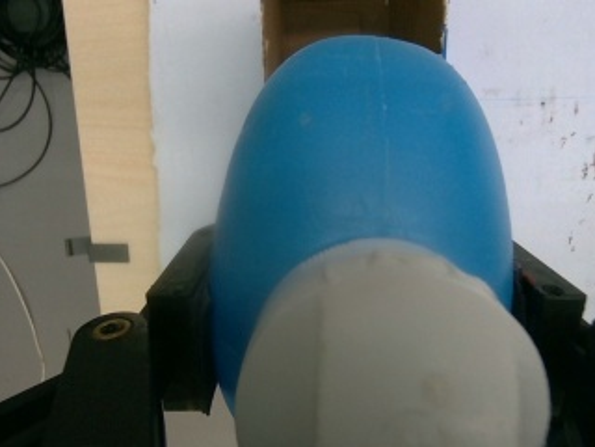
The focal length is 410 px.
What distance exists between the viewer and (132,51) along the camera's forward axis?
15.19 inches

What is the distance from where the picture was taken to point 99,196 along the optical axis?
0.420 metres

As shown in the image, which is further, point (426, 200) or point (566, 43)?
point (566, 43)

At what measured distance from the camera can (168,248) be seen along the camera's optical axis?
420mm

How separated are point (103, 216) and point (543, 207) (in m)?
0.446

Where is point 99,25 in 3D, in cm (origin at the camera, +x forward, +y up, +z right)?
(38.3, 18.8, -18.7)

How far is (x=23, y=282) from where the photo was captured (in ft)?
3.596

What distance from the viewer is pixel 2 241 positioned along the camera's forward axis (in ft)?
3.525

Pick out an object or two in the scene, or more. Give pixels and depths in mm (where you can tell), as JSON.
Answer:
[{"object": "grey-white cap", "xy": [395, 351], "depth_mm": 49}, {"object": "box", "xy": [283, 36]}]

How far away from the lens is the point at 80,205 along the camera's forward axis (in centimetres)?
103.3

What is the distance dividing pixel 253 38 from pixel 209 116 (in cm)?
8.3

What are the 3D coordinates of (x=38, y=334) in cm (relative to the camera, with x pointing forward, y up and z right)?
(112.6, -30.7, -71.9)

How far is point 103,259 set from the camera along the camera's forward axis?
0.433 metres

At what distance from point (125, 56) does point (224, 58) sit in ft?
0.317

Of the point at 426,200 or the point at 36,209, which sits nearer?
the point at 426,200

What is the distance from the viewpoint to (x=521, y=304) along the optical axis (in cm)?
7.8

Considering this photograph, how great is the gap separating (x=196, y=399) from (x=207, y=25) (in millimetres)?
372

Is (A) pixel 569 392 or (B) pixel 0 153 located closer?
(A) pixel 569 392
